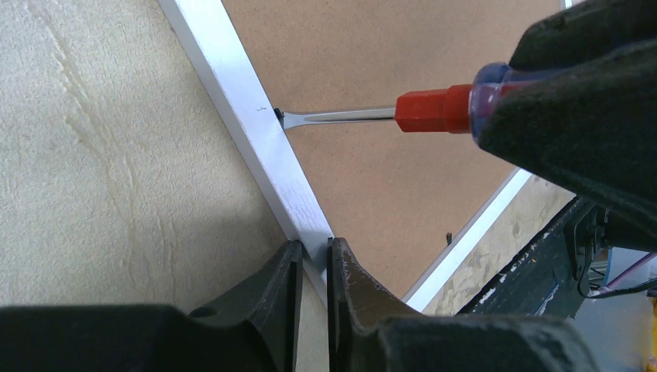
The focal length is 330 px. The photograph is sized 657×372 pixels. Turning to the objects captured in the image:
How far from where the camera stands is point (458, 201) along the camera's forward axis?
221mm

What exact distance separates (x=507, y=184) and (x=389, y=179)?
12.7 cm

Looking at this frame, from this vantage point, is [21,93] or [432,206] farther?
[432,206]

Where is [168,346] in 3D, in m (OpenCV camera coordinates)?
(-0.018, 0.017, 0.036)

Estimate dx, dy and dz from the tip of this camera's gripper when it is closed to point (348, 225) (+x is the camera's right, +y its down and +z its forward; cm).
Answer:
(1.5, -0.7, 1.7)

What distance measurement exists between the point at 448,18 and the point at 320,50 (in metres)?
0.101

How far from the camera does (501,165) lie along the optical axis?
0.251m

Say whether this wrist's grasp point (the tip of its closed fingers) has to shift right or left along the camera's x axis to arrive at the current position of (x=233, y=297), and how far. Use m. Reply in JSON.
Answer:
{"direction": "left", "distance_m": 0.017}

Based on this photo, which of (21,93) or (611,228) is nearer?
(21,93)

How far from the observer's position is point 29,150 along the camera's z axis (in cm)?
9.8

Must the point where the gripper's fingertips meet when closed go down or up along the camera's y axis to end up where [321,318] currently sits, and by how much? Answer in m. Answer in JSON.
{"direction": "down", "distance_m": 0.039}

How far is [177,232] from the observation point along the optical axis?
12.5cm

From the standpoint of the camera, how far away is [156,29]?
0.379ft

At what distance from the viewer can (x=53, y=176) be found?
0.102m

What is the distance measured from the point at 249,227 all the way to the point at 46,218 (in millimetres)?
67

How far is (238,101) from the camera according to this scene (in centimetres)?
12.5

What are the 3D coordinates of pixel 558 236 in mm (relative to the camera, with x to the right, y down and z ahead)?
(238, 50, 349)

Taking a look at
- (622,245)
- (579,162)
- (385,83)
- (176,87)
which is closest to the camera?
(579,162)

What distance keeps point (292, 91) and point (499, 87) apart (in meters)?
0.091

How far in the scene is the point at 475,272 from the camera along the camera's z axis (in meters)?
0.257

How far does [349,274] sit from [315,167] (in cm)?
6.3

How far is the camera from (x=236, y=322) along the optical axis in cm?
6.0

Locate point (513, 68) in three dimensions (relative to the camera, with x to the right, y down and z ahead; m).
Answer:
(0.040, -0.027, 0.073)

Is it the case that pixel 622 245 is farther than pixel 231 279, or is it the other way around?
pixel 622 245

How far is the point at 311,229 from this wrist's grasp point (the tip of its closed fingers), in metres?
0.007

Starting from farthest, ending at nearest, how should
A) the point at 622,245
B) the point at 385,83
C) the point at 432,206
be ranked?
the point at 622,245, the point at 432,206, the point at 385,83

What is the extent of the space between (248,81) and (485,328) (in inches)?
4.68
